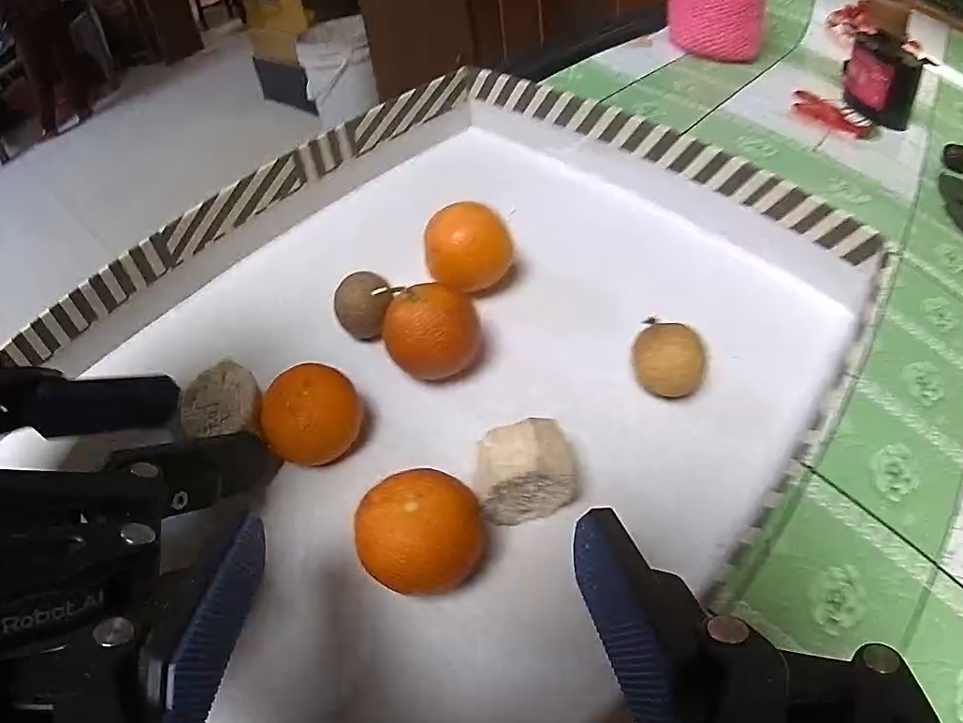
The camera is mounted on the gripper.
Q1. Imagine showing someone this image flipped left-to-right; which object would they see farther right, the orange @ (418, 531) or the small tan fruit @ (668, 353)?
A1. the orange

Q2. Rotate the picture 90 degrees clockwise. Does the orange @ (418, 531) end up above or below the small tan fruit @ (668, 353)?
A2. above

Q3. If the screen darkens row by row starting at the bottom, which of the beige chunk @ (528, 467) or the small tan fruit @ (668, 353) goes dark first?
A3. the beige chunk

